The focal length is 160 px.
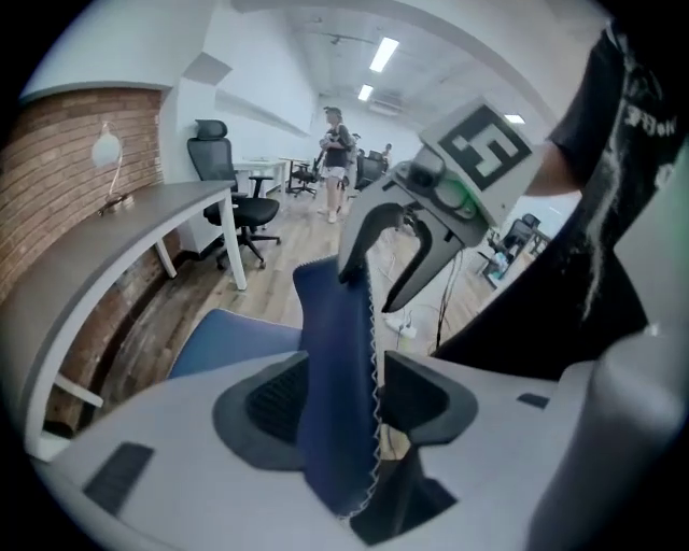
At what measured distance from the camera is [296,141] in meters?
3.324

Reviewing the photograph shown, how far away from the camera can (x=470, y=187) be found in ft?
0.309

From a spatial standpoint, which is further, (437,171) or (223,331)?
(223,331)

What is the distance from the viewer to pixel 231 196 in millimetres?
830

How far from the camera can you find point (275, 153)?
245.0 centimetres

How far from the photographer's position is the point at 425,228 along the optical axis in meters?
0.138

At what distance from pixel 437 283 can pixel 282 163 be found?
7.436 ft

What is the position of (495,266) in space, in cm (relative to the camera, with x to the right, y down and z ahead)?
(230.3, -13.2, 193.3)

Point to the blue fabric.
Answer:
(334, 355)

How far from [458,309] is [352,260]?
5.427ft

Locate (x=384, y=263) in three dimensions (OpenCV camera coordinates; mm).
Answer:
(436, -128, 1705)

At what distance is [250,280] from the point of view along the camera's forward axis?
1.144 meters

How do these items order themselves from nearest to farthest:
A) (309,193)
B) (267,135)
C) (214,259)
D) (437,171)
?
(437,171) < (214,259) < (267,135) < (309,193)

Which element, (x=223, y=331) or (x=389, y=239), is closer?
(x=223, y=331)

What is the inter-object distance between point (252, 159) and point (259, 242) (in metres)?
1.035

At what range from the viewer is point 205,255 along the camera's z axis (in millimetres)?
1195

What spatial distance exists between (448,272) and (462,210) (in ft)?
6.966

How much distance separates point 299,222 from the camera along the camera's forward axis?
2063 millimetres
